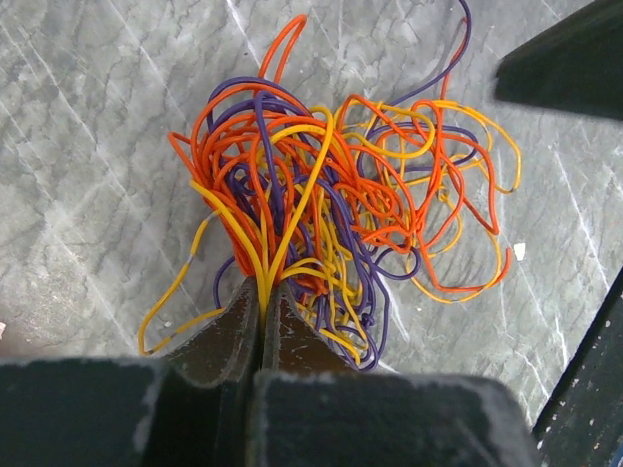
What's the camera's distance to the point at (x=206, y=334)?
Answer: 3.6 inches
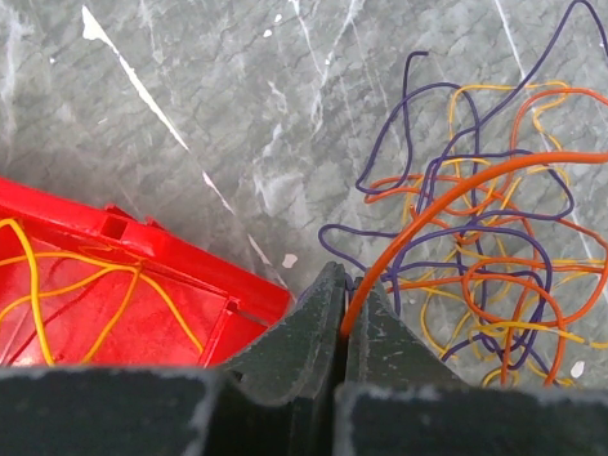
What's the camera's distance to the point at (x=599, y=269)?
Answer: 9.8 inches
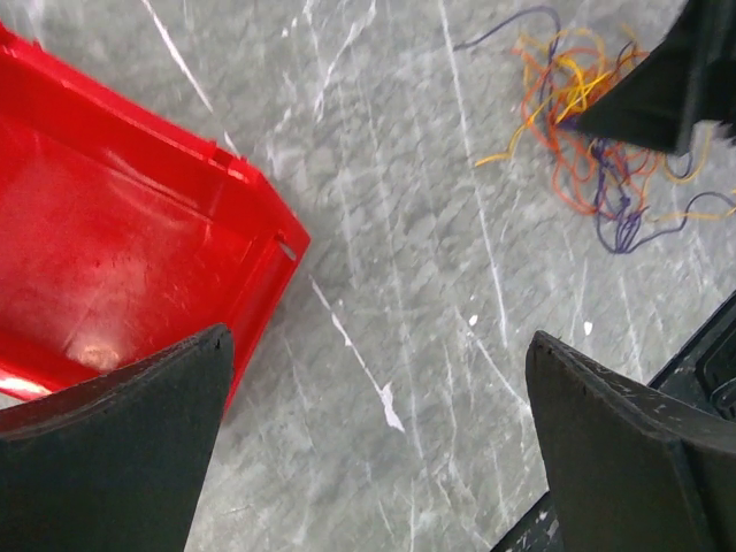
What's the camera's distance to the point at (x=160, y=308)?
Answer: 10.7 inches
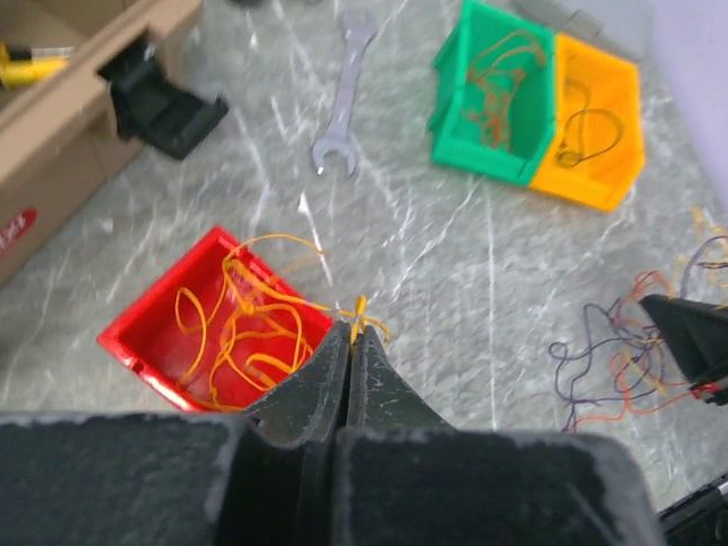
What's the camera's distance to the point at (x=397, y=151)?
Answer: 21.6 inches
